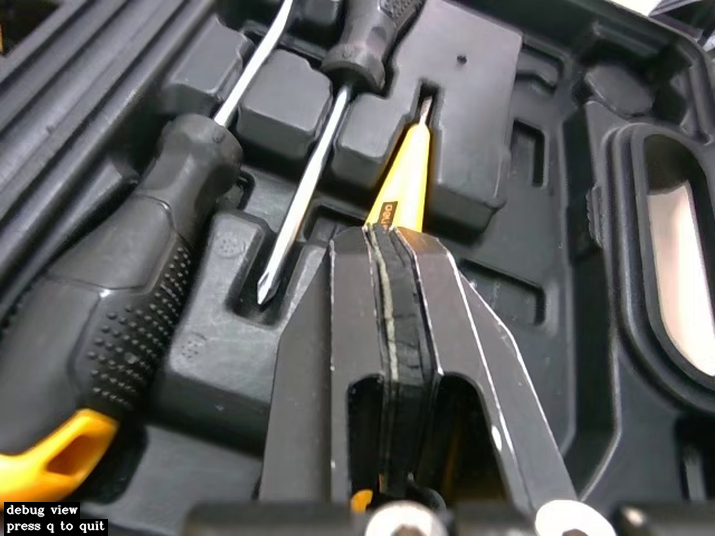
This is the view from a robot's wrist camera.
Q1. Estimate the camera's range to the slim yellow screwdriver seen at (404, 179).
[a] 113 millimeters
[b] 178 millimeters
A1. a

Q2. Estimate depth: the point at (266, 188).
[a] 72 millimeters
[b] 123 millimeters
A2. b

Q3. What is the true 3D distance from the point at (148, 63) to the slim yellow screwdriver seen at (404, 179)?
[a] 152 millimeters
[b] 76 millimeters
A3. b

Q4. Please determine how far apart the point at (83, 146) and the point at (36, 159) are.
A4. 10 millimeters

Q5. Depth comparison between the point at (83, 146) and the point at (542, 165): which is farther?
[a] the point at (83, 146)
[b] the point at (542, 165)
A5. b

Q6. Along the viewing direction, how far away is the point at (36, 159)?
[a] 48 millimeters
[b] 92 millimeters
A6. b

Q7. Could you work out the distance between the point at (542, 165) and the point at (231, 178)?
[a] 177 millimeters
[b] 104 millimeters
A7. b

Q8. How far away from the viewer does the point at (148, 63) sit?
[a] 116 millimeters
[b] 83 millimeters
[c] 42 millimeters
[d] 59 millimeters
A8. a

